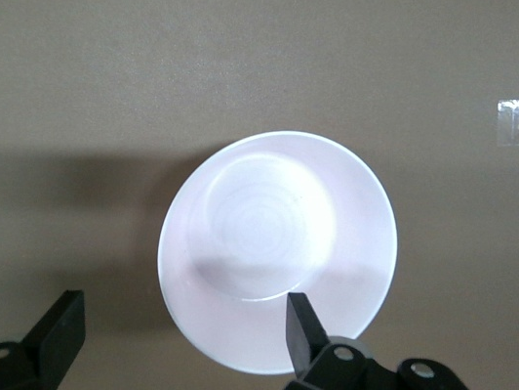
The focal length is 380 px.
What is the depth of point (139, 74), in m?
0.208
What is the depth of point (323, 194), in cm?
21.4
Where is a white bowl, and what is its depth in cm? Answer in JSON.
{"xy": [283, 213], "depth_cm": 22.2}
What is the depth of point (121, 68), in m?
0.206
